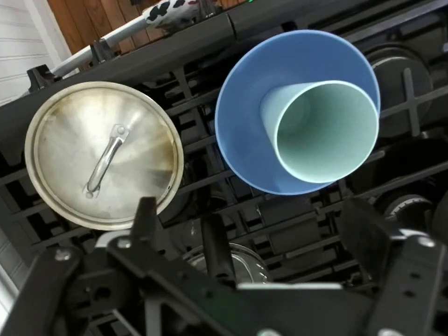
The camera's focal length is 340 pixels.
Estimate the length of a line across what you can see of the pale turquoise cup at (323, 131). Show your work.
Real span ≈ 9.3 cm
Endpoints: (269, 137), (378, 126)
Span in pixels = sqrt((378 - 269)^2 + (137 - 126)^2) = 110 px
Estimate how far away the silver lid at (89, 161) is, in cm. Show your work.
Real span ≈ 19.3 cm
Endpoints: (35, 188), (172, 122)
Span in pixels = sqrt((172 - 35)^2 + (188 - 122)^2) = 152 px
Distance = focal length * real span / span in pixels = 340 * 19.3 / 152 = 43.2 cm
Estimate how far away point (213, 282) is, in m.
0.089
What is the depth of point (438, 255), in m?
0.107
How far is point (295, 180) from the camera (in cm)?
37.7
